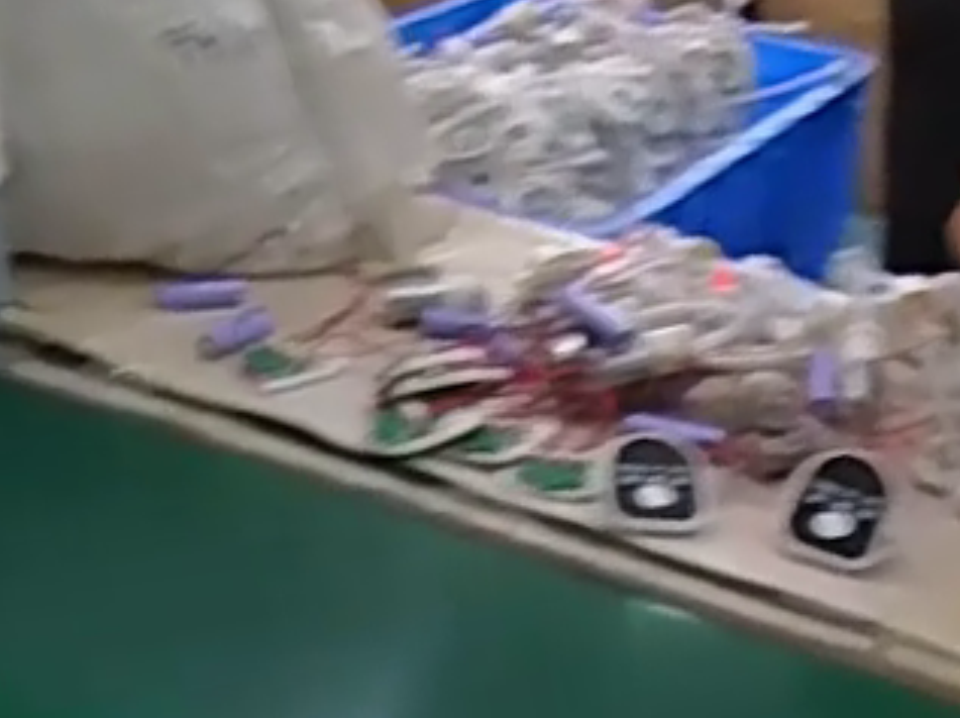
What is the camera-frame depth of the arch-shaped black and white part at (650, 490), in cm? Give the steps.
Edges: (601, 483), (713, 483)
Real size across the line of sight ≈ 5.3 cm
Apparent size = 713 - 601 = 112 px
Focal length ≈ 1690 px
Distance from the camera = focal length × real size / apparent size = 1690 × 5.3 / 112 = 80.0 cm
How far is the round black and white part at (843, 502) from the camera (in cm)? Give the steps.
Edges: (837, 448), (837, 569)
Real size across the line of sight ≈ 5.6 cm
Apparent size = 569 - 448 = 121 px
Distance from the camera = focal length × real size / apparent size = 1690 × 5.6 / 121 = 78.2 cm
